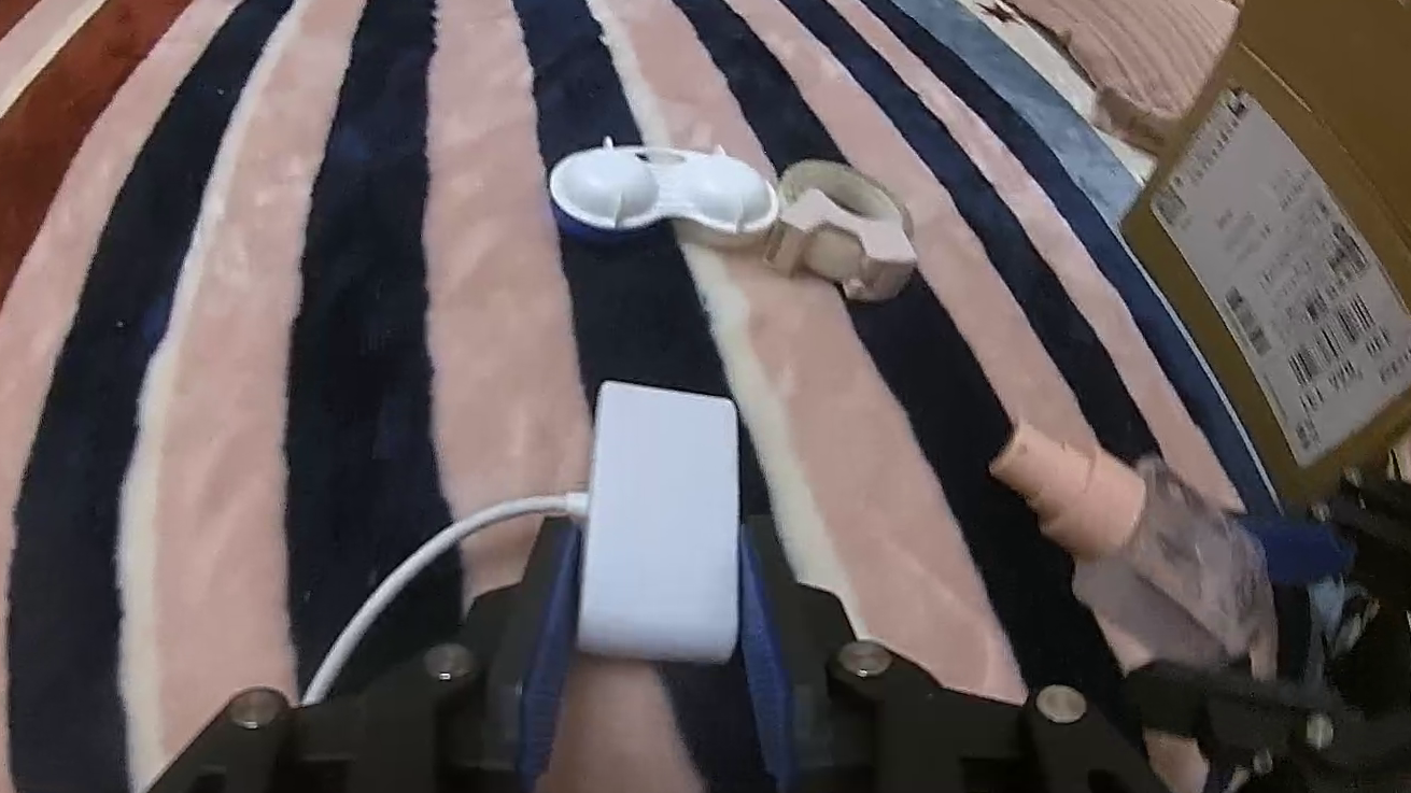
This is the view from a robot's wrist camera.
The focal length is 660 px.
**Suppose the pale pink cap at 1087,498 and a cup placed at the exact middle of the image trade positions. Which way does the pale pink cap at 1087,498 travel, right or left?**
Left.

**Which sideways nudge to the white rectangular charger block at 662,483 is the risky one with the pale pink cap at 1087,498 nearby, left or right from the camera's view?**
Right.

